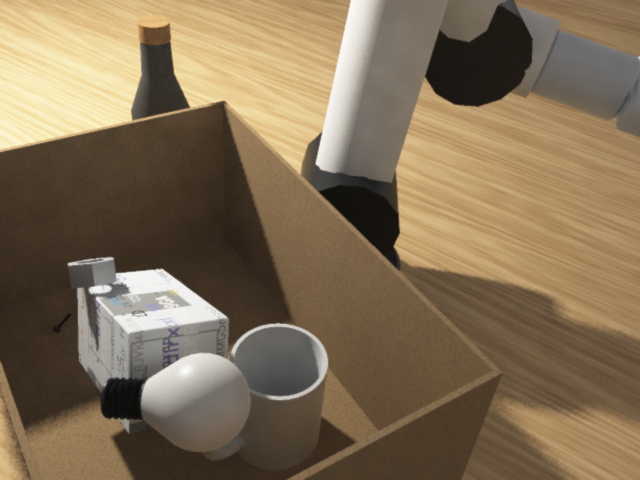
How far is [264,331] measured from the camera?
1.728 ft

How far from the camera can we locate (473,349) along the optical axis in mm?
420

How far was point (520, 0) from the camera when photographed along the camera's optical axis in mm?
1435

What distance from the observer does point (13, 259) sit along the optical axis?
61.4cm

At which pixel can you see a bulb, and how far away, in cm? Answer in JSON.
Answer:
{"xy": [185, 401], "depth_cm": 38.3}

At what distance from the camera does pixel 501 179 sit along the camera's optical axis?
886mm

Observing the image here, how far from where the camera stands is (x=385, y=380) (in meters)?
0.53

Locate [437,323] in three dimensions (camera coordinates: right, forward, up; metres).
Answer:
(0.078, 0.444, -0.056)

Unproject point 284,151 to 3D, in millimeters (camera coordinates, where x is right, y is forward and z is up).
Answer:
(-48, 899, 119)

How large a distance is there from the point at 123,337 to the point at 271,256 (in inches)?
9.40

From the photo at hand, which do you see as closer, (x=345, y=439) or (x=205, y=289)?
(x=345, y=439)

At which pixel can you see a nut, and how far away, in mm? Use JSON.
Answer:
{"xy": [92, 272], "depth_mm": 481}

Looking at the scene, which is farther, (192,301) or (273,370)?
(273,370)

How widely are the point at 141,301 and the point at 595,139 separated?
2.512 feet

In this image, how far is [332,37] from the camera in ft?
3.96

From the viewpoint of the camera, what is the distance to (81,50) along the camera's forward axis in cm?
108.8

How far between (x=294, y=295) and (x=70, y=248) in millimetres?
220

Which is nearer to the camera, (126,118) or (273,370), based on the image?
(273,370)

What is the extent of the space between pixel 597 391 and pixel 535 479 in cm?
12.4
